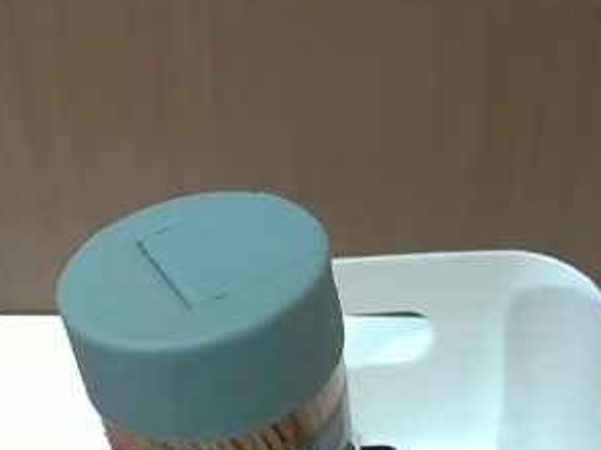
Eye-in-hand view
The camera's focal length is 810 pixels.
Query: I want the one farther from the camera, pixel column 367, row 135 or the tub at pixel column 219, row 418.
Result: pixel column 367, row 135
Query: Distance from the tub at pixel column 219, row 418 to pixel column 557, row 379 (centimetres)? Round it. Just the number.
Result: 28
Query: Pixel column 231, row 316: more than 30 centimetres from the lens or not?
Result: no
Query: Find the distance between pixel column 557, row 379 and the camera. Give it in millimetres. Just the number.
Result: 364
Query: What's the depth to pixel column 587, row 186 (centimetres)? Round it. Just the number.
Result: 47
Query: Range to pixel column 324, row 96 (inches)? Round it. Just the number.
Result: 17
